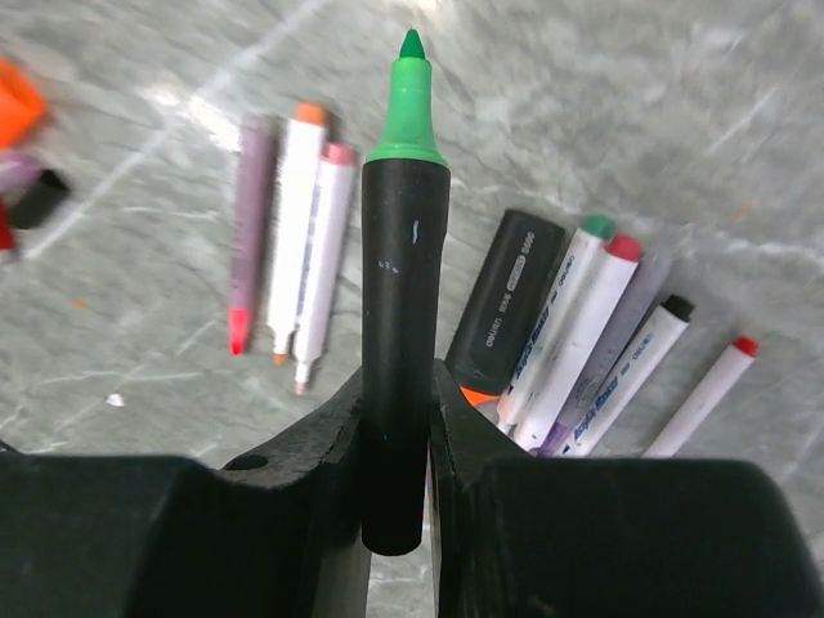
Depth estimate for the orange cap seen at [27, 108], please. (Unit: centimeters) Answer: approximately 20.6 centimetres
In the direction the gripper is pointing, how far off is the green cap seen at [599, 225] (centimeters)? Answer: approximately 6.2 centimetres
How far is it, along the gripper's heading, from the fingertips to the pink cap seen at [336, 153] (centimeters)? Answer: approximately 8.6 centimetres
how much further does the gripper need to advance to be level with the red cap seen at [744, 344]
(Unit: centimeters) Answer: approximately 3.3 centimetres
Looking at the image, does the orange cap seen at [27, 108] sit to the right of the end effector? True or false? Answer: false
Give the lateral move that would center the gripper on the pink cap seen at [336, 153]. (Unit: centimeters) Answer: left by 2.8 centimetres
